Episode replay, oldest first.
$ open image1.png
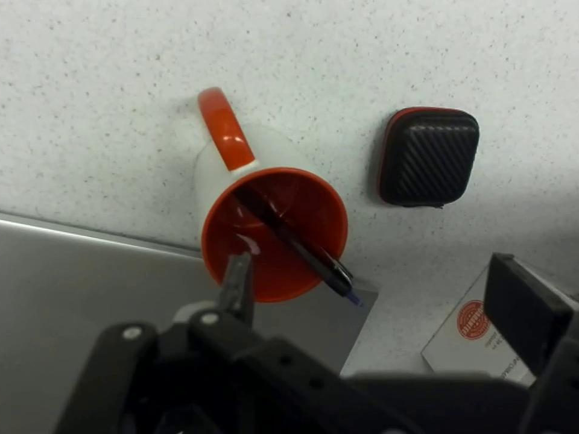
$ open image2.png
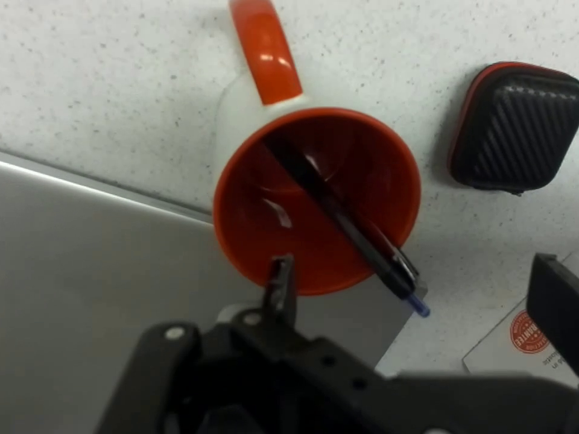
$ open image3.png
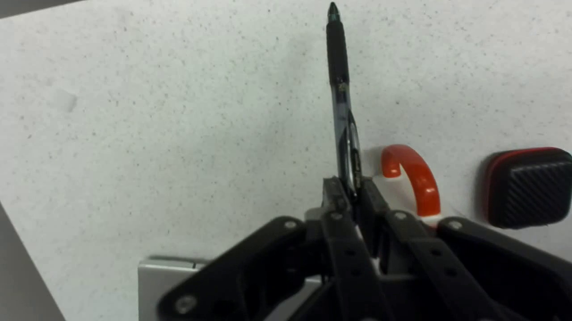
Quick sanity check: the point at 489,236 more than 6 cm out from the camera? Yes
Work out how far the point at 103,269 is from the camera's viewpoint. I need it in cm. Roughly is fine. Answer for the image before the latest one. 26 cm
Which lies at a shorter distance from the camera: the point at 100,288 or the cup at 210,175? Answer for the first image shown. The cup at 210,175
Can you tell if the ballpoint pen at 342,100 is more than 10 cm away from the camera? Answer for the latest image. Yes
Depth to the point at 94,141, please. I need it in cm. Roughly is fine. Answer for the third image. 29 cm
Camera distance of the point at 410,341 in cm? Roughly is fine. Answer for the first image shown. 44 cm
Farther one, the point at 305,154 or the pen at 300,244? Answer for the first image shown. The point at 305,154
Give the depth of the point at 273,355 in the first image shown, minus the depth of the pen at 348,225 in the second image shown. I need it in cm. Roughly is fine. -10 cm
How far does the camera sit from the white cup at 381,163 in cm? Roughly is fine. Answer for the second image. 19 cm
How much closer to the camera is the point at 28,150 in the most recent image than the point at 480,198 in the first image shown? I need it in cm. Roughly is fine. 9 cm
